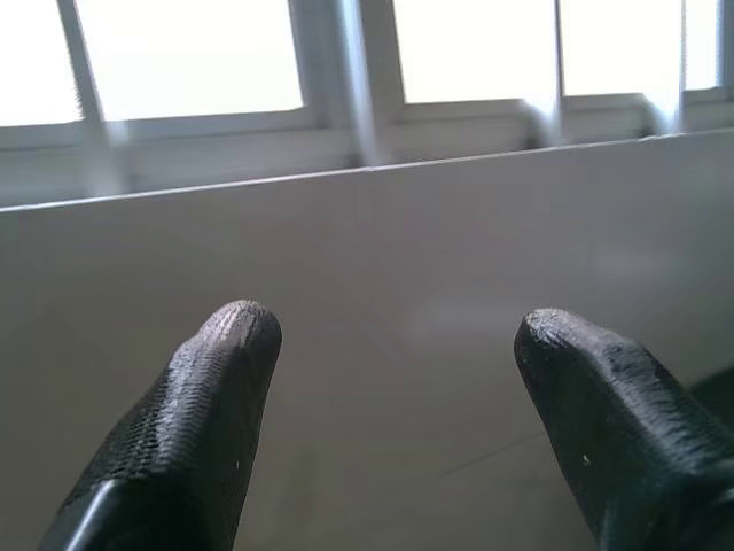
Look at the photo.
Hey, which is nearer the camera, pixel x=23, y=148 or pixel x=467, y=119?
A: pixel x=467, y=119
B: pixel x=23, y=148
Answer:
B
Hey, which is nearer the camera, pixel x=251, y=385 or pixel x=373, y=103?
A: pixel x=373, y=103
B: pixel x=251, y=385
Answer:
B
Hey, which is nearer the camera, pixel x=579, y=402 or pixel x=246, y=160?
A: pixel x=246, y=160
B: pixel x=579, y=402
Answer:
B
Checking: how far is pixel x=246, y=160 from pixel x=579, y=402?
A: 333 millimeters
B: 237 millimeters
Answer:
A
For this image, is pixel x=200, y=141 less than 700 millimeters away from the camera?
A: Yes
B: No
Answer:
A
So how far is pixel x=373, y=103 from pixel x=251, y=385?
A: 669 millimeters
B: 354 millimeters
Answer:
B
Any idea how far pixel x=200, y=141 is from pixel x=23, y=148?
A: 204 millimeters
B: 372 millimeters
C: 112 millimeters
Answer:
C
